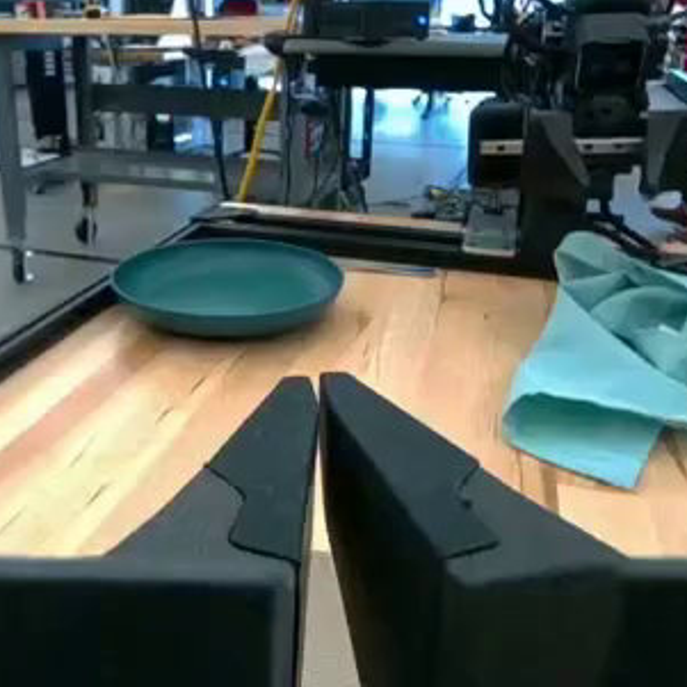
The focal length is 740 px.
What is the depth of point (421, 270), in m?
0.740
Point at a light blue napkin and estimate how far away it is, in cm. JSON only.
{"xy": [669, 352], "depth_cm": 49.0}
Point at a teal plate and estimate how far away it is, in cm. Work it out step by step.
Position in the image: (224, 288)
Edge pixels: (115, 288), (341, 288)
Span in pixels = 341 - 115 = 226 px
Actual span ≈ 19.4 cm
Distance = focal length × actual span / span in pixels = 740 × 19.4 / 226 = 63.5 cm
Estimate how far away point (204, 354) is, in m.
0.555
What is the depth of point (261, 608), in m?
0.034
